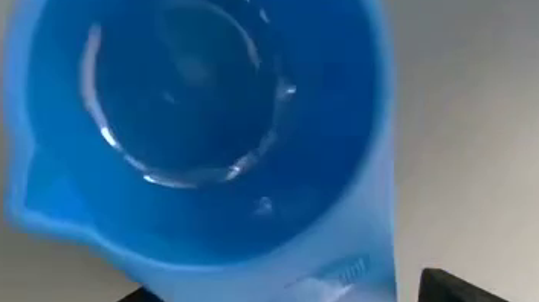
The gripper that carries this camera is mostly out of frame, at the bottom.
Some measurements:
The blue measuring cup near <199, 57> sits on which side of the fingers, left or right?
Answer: left
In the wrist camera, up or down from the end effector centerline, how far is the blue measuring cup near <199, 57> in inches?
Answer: up by 2.0
